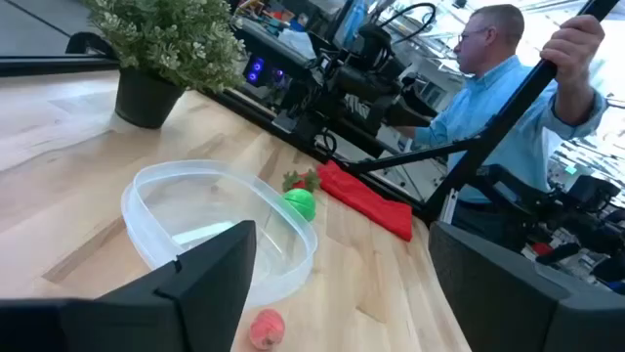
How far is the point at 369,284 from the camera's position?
45.1 centimetres

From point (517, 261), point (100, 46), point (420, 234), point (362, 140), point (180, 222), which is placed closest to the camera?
point (517, 261)

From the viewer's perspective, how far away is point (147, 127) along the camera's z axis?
47.8 cm

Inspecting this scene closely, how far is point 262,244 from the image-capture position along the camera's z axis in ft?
1.31

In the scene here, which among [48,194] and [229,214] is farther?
[229,214]

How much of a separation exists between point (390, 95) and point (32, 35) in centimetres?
334.2

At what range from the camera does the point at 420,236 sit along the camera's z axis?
27.75 inches

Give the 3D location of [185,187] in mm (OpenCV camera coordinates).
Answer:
(-160, 10, 388)

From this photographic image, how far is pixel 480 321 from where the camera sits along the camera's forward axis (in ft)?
0.26

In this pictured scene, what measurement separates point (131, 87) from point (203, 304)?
0.45 meters

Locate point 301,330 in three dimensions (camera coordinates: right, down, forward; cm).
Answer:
(-1.4, 15.3, 31.8)

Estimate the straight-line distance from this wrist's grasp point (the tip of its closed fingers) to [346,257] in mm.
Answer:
383

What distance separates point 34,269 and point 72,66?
397 mm

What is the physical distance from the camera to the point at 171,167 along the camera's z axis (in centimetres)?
34.0

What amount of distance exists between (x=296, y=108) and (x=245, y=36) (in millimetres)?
367

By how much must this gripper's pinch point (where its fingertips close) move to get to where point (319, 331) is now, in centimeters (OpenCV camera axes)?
(-0.6, 13.9, 21.8)

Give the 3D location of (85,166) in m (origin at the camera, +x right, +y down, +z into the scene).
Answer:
(-0.253, -0.014, 0.345)

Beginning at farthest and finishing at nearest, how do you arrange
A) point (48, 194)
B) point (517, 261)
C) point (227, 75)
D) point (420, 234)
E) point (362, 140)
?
1. point (362, 140)
2. point (420, 234)
3. point (227, 75)
4. point (48, 194)
5. point (517, 261)

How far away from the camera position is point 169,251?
0.806ft

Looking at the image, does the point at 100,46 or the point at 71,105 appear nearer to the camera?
the point at 71,105

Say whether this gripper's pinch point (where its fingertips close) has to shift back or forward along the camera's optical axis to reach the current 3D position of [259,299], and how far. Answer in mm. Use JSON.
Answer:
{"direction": "forward", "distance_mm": 151}

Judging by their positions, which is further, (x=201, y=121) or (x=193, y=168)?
(x=201, y=121)

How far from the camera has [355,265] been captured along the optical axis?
47.4cm

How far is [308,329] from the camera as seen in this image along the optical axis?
0.32 m

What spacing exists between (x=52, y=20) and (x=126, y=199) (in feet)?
12.94

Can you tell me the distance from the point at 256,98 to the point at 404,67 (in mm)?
427

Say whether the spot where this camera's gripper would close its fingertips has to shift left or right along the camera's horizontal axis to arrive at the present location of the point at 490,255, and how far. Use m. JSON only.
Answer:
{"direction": "right", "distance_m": 0.034}
